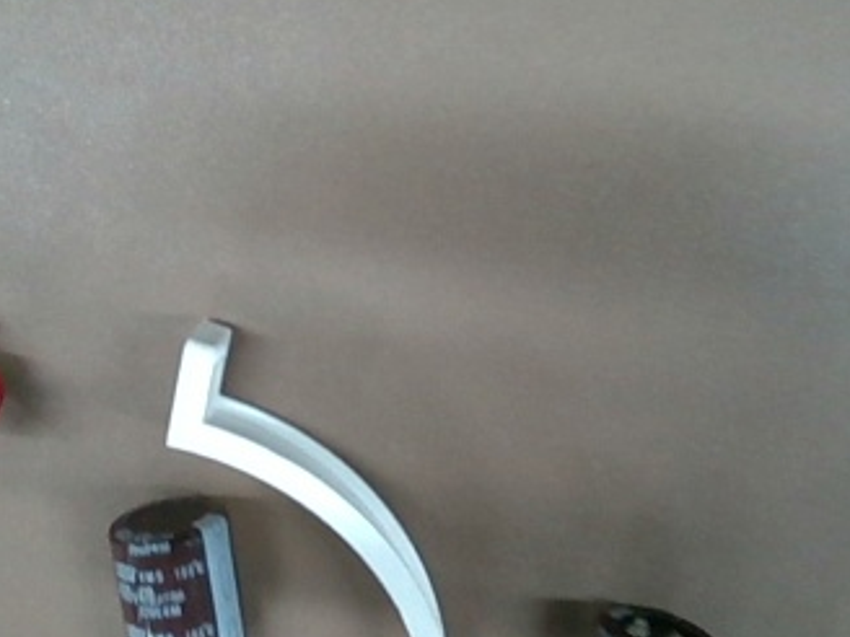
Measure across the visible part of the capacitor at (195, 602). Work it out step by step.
Real span ≈ 2.7 cm
Opposite edges: (124, 614), (237, 596)
Span in the image = √((237 − 124)² + (614 − 596)²) = 114 px
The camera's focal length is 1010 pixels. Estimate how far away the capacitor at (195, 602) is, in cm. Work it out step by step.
Distance from the camera = focal length × real span ÷ span in the image = 1010 × 2.7 ÷ 114 = 23.9 cm
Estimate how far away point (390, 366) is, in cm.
25.1
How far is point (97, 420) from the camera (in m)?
0.257
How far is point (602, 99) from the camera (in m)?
0.234
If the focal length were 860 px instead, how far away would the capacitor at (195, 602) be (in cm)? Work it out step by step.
Distance from the camera = focal length × real span ÷ span in the image = 860 × 2.7 ÷ 114 = 20.4 cm
